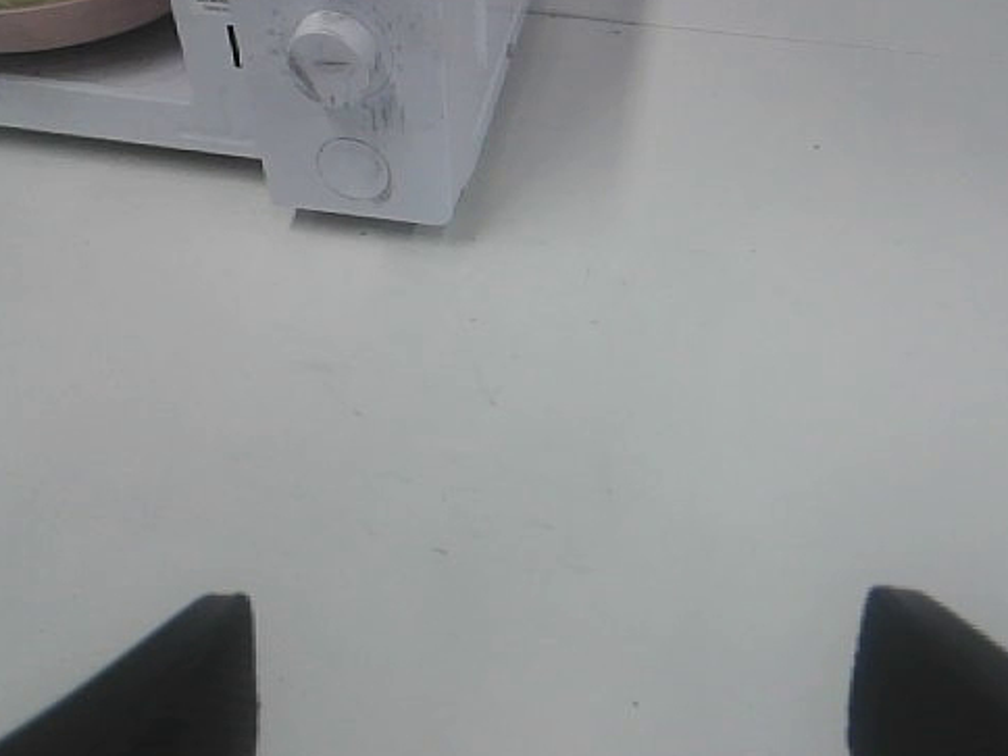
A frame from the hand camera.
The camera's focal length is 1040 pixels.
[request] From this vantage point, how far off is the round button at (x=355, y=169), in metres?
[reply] The round button at (x=355, y=169) sits about 0.501 metres away.
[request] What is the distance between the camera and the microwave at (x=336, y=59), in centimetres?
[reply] Looks like 44.0 centimetres.
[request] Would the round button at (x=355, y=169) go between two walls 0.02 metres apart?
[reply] No
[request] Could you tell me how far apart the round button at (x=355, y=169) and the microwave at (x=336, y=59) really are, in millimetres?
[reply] Just about 70 millimetres.
